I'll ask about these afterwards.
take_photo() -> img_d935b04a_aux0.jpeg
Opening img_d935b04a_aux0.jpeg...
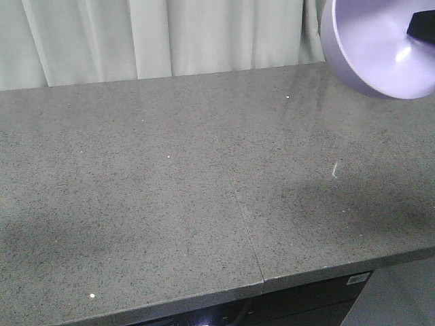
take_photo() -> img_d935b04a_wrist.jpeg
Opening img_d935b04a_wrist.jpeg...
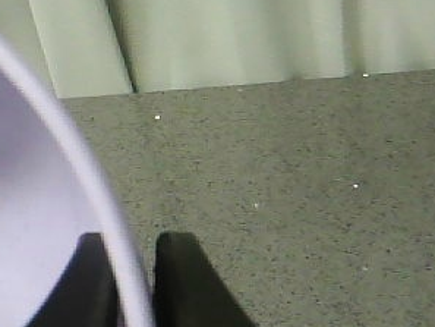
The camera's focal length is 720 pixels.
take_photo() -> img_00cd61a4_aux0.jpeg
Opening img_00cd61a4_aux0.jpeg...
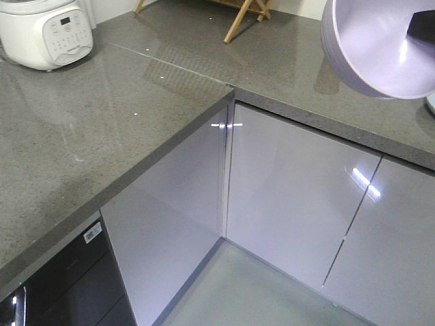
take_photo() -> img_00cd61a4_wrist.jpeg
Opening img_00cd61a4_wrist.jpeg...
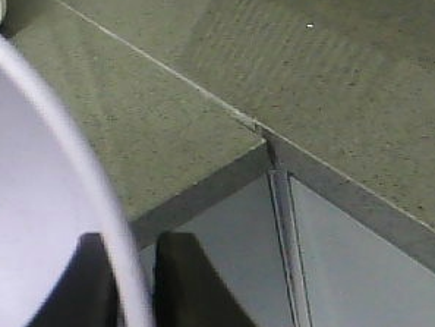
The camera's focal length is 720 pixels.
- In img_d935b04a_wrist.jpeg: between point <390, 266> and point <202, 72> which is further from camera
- Point <202, 72>.
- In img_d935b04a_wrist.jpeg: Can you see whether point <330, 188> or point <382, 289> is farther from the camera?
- Point <330, 188>.
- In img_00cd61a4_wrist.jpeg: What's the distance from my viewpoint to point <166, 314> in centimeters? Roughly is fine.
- Roughly 9 cm.
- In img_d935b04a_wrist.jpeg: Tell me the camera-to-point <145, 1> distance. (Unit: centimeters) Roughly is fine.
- Roughly 76 cm.
